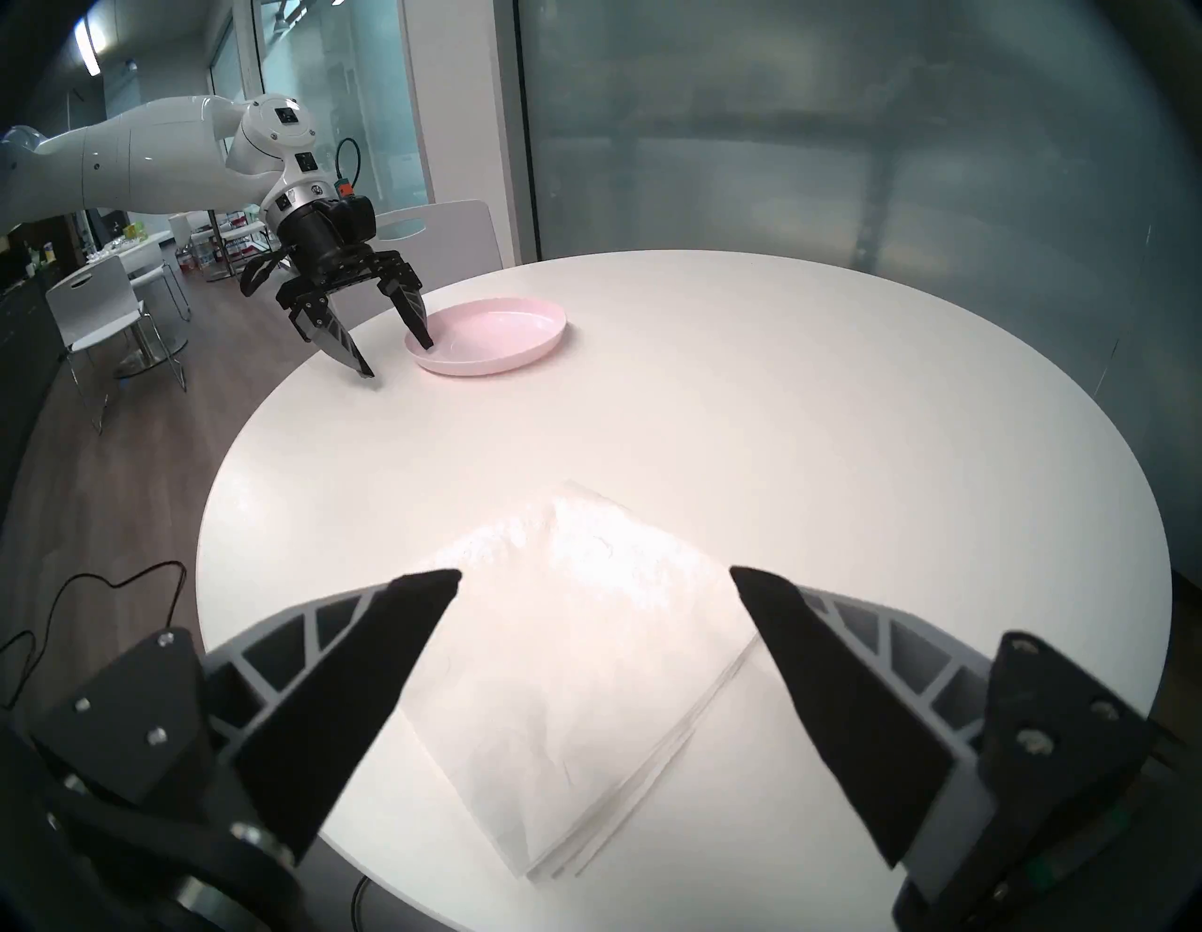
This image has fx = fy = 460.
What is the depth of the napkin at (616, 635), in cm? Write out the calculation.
Real size ≈ 17.9 cm
Edge pixels: (435, 762), (719, 564)
Size in the image = √((719 − 435)² + (762 − 564)²) = 346 px
Depth = focal length × real size / size in the image = 460 × 17.9 / 346 = 23.8 cm
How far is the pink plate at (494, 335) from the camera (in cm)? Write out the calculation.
Real size ≈ 18.3 cm
Edge pixels: (407, 349), (565, 323)
Size in the image = √((565 − 407)² + (349 − 323)²) = 160 px
Depth = focal length × real size / size in the image = 460 × 18.3 / 160 = 52.6 cm
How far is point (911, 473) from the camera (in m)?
0.32
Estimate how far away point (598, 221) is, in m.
1.18
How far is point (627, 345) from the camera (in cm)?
50.4
